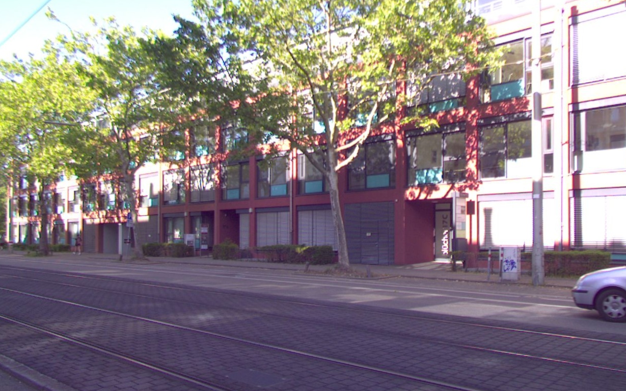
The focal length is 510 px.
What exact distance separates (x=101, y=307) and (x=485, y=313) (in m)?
7.59

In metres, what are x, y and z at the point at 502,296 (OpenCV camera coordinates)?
(5.15, 2.66, 13.32)

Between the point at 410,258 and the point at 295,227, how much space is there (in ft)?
25.3

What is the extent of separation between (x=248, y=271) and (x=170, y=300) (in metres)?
13.2

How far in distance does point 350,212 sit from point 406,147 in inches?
174

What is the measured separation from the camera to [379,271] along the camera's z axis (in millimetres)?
21447

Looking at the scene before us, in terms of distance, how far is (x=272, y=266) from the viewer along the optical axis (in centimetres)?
2707

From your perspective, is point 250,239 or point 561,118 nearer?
point 561,118

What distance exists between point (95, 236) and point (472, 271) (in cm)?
3875

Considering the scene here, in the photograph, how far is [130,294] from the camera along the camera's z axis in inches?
507

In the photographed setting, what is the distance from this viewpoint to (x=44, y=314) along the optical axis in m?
9.25

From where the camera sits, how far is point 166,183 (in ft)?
130

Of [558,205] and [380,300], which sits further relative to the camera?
[558,205]

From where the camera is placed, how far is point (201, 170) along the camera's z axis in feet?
119

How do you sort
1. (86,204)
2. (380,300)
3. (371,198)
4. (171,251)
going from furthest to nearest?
(86,204)
(171,251)
(371,198)
(380,300)

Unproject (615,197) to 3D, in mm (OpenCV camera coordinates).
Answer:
(10807, 50, 17502)

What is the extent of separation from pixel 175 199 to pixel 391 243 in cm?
2012

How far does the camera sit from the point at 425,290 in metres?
14.8

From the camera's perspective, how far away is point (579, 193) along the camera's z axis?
1822cm

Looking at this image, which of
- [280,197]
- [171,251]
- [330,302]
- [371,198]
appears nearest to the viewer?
[330,302]

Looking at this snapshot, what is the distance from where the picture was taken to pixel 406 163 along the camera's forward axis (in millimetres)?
24008

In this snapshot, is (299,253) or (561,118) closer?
(561,118)

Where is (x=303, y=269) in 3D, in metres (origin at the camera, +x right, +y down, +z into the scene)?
(-0.42, 3.44, 24.11)
